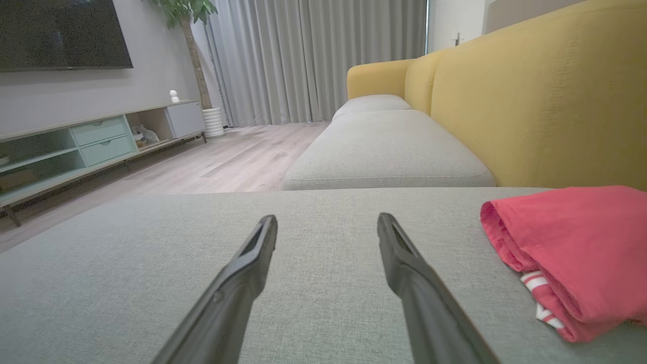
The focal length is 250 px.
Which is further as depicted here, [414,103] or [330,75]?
[330,75]

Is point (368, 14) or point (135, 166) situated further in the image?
point (368, 14)

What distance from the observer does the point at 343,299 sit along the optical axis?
225 millimetres

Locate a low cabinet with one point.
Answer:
[101,136]

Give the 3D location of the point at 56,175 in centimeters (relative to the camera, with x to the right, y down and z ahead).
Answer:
(-180.9, -17.7, 160.9)

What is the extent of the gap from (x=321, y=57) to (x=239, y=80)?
4.130ft

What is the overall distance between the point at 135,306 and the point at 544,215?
418 mm

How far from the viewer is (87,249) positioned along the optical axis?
354mm

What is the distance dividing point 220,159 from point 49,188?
47.07 inches

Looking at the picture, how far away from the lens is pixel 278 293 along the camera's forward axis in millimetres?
238

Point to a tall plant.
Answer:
(187, 10)

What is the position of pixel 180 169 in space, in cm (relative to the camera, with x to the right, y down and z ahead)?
(-121.7, -27.8, 209.8)

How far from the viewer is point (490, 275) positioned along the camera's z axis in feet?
0.769

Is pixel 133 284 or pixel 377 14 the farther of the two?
pixel 377 14

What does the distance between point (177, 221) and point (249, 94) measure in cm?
378.9

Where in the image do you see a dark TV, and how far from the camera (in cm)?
(60,33), 170.1 cm

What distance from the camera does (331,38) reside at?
320.0 centimetres

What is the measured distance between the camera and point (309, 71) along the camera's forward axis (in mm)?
3424

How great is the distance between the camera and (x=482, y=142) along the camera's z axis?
2.339ft

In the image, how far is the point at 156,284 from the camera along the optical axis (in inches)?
10.57
